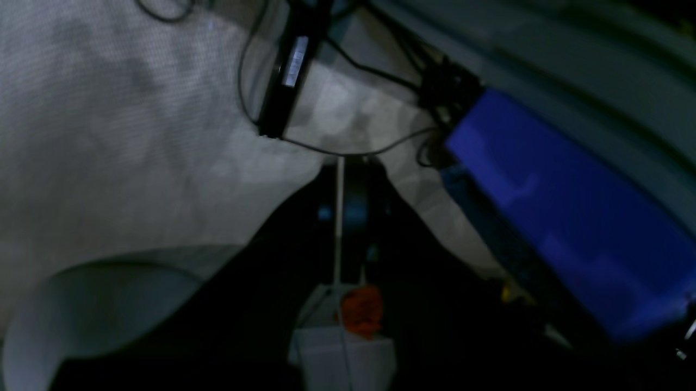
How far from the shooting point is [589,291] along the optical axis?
10.7 cm

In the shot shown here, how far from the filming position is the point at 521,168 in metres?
0.132

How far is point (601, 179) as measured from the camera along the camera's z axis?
0.351ft

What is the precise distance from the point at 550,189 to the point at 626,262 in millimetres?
36

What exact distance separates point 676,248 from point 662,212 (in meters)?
0.011

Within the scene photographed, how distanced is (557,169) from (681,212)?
39 millimetres

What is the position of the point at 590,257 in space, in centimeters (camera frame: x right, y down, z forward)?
(8.7, 2.2, 10.8)

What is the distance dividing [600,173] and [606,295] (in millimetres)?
44

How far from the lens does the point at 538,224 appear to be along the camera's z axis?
125 mm

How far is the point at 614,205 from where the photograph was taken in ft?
0.337

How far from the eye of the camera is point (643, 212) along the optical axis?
0.096 m

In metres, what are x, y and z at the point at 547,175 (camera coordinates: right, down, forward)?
(0.081, -0.010, 0.123)

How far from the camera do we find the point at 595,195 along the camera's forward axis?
108 millimetres

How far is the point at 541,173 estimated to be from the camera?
0.124 m

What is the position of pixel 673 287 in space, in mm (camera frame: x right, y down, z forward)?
(98, 27, 88)

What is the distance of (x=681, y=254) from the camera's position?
8.7 centimetres
